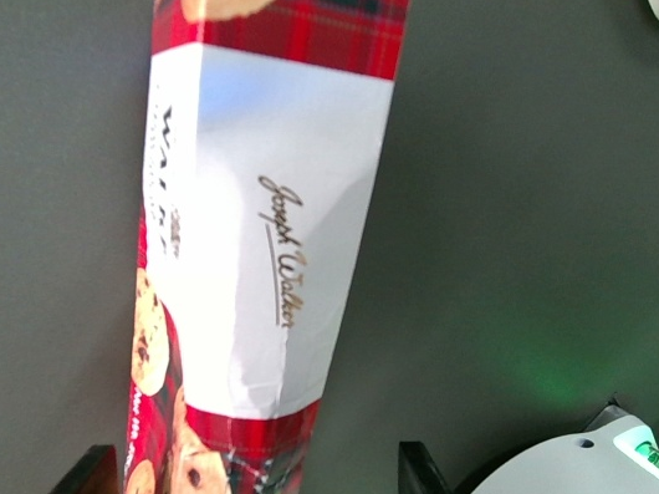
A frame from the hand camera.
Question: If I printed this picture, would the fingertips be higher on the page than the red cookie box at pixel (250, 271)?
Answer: no

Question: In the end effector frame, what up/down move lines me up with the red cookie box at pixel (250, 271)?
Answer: up by 7 centimetres

